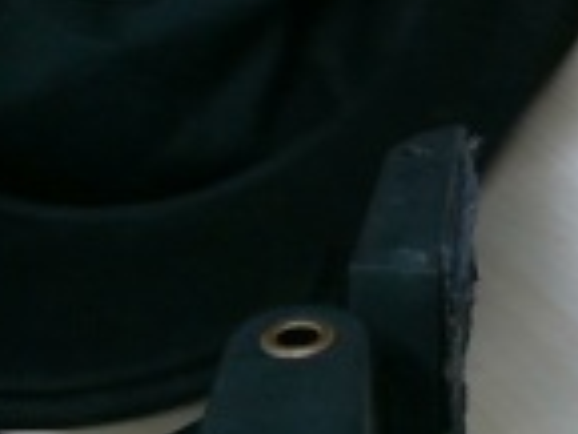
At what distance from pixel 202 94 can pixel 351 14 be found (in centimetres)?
4.5

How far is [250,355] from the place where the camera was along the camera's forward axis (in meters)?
0.072

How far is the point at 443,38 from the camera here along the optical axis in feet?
0.650

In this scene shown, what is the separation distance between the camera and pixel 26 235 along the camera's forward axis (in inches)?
8.57

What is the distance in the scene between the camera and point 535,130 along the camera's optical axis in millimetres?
216

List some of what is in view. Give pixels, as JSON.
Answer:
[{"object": "brim", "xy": [14, 327]}]

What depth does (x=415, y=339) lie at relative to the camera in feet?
0.251

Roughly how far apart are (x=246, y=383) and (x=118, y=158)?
0.159 m

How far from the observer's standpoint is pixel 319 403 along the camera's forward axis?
0.066 m

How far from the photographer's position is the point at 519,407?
181 millimetres

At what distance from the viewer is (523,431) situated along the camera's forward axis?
0.587 ft

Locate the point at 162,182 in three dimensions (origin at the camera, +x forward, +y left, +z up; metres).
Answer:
(0.222, 0.029, 0.009)

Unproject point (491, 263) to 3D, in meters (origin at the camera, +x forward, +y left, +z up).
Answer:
(0.200, -0.047, -0.011)

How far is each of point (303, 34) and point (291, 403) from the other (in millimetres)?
175
